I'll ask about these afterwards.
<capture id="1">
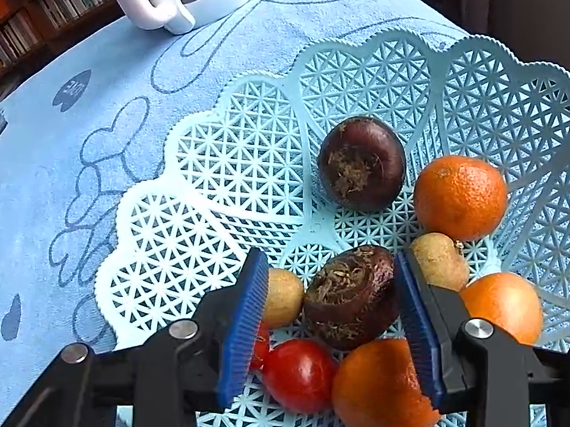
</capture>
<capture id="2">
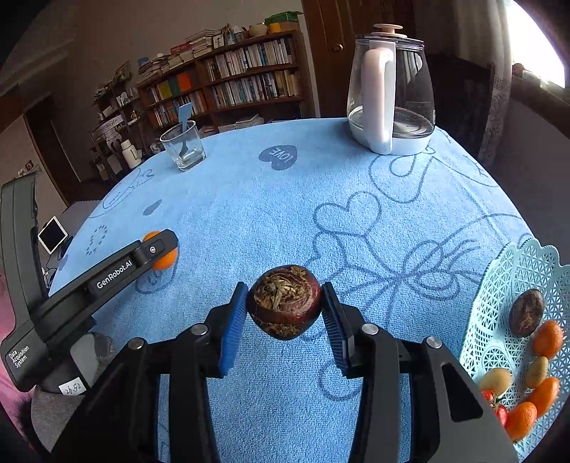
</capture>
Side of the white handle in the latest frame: right.
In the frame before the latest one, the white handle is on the left.
